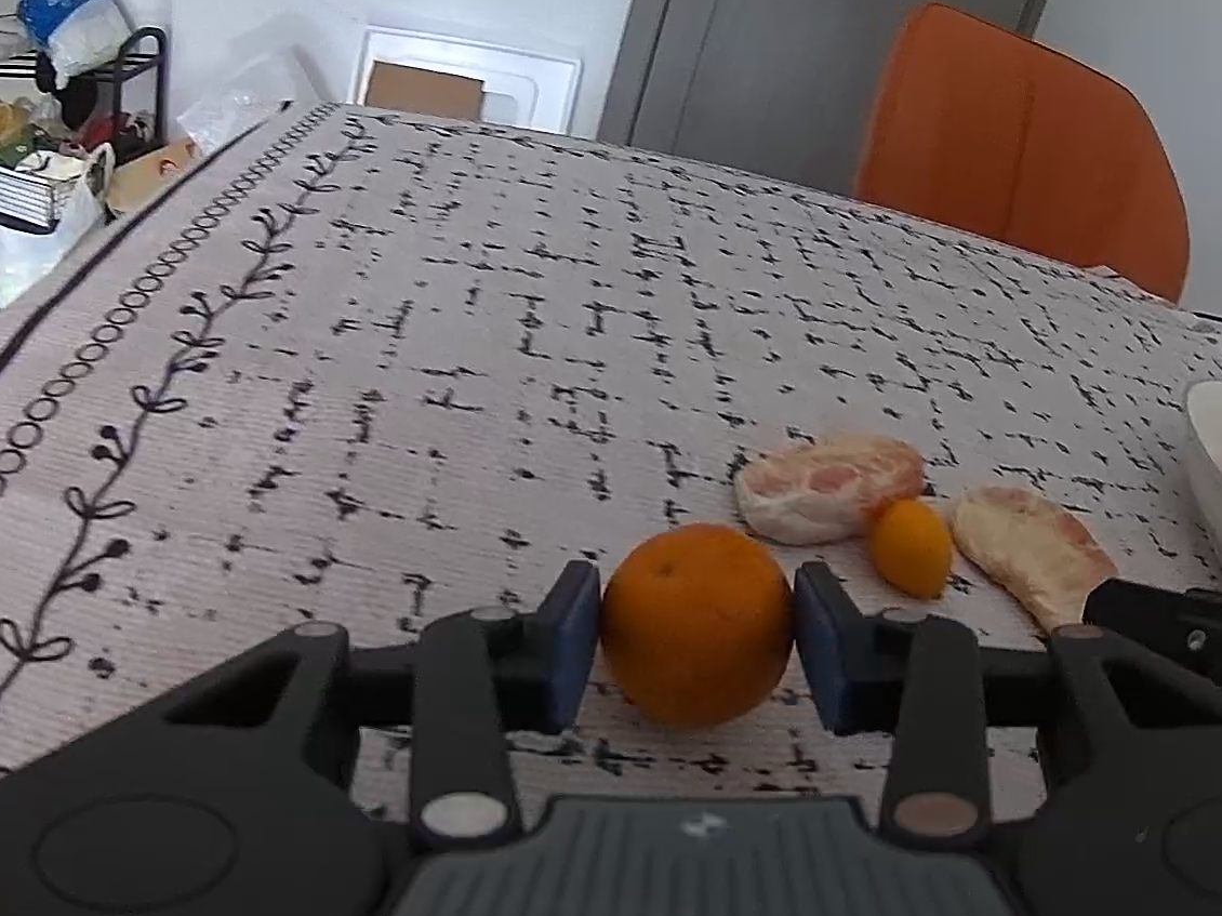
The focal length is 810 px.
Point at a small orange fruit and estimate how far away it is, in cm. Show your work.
Position in the image: (911, 547)
Edges: (890, 583), (937, 513)
Apparent size = √((937 - 890)² + (583 - 513)²) = 84 px
Physical size ≈ 2.4 cm
Depth = focal length · physical size / apparent size = 810 · 2.4 / 84 = 23.1 cm
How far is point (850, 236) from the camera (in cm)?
46.2
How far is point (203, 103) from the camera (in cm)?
126.7
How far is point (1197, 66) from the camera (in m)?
1.14
